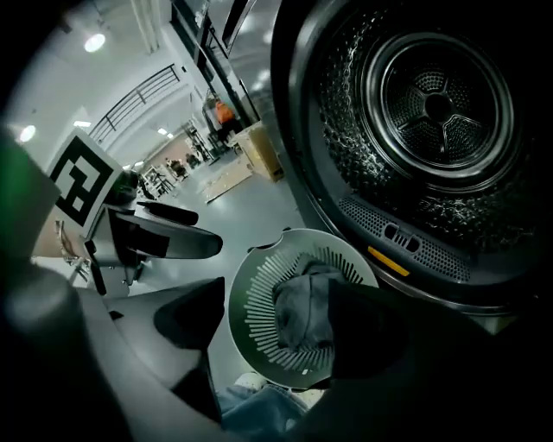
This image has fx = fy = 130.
From the camera, how far is pixel (274, 141)? Report lengths in meters. Digits only.
0.265

Need depth of the garment at (306, 312) from the camera. Report lengths in meters. Digits only.
0.306

Relative to the camera, is pixel (223, 158) nearer than pixel (323, 170)? Return a boolean.
False

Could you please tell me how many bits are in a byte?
Eight bits.

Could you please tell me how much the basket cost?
I'm afraid I can't tell the basket's price from a photo.

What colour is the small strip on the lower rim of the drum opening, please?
Yellow-orange.

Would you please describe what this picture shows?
A wide-angle view from a gripper shows a basket with dark cloth in it beside an open dryer-like drum, with a large indoor space in the background.

